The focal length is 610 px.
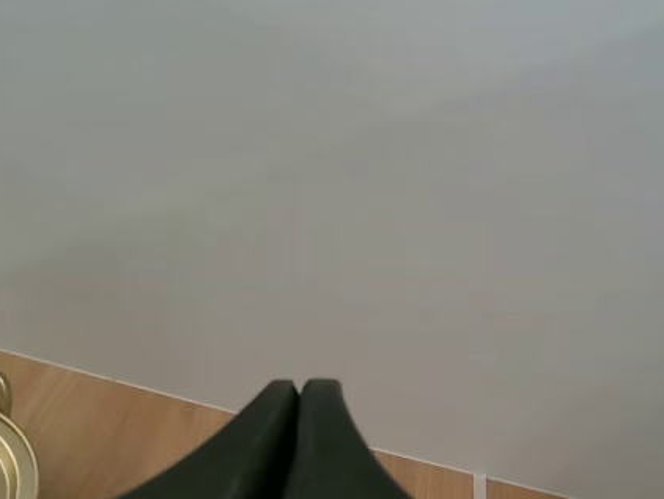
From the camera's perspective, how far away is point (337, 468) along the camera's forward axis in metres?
0.079

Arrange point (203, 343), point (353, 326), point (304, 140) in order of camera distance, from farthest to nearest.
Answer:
point (203, 343) → point (353, 326) → point (304, 140)

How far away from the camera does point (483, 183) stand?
403 millimetres

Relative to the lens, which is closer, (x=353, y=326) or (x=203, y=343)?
(x=353, y=326)

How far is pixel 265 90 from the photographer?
0.395 meters

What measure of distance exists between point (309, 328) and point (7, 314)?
0.888ft

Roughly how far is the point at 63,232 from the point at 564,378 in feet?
1.359

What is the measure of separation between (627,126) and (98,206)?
37.6 cm

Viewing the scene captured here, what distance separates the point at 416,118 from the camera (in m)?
0.388

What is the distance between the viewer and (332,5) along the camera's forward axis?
35.8 centimetres

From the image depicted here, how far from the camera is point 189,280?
493 millimetres

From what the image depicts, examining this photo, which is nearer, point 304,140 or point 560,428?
point 304,140

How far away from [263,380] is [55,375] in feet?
0.622

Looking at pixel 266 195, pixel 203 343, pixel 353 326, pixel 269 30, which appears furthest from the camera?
pixel 203 343

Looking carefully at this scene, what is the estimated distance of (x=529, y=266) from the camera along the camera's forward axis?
17.04 inches

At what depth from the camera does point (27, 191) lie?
473 millimetres

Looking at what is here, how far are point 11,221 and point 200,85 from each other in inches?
8.15

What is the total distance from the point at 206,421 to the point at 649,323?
379mm

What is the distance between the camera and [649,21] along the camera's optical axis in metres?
0.332

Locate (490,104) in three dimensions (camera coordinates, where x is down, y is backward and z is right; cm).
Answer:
(-9.1, -37.4, 9.9)

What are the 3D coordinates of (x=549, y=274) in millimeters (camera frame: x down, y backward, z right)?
(18, -433, 158)

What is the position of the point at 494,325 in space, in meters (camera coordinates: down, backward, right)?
(0.058, -0.466, 0.126)

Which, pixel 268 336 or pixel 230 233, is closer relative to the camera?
pixel 230 233
